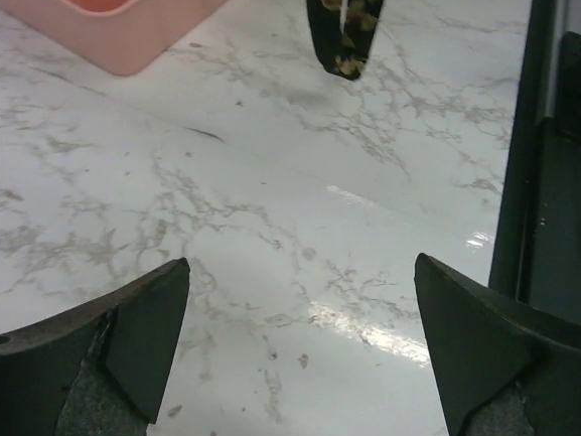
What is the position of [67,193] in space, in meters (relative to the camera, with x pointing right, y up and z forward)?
(-0.203, 0.022, 0.366)

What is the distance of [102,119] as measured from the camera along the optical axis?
1.331 ft

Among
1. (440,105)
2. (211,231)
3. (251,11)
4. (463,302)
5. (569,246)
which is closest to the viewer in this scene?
(463,302)

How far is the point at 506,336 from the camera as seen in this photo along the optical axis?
0.08 metres

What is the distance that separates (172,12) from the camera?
1.385 ft

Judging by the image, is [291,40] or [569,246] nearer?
[569,246]

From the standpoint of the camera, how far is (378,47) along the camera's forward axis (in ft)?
1.63

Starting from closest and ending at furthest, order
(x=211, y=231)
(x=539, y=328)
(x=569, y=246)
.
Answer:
(x=539, y=328) < (x=211, y=231) < (x=569, y=246)

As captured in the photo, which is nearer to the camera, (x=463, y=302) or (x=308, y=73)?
(x=463, y=302)

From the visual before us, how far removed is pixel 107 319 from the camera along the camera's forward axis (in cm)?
9.1

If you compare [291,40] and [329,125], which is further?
[291,40]

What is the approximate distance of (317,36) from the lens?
0.34 m

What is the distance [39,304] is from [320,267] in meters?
0.23

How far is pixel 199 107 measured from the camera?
1.394 feet

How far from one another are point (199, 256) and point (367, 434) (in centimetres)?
19.9

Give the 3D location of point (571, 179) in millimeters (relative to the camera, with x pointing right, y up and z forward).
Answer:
(316, 43, 428)

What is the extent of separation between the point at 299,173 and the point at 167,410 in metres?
0.24

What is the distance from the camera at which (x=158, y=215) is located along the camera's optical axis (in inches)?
14.37

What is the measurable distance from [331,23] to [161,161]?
203 mm

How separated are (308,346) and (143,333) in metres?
0.23

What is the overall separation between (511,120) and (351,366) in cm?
35.3

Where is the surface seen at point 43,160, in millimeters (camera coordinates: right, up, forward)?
(-233, 54, 379)

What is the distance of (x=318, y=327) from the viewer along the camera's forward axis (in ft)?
1.09
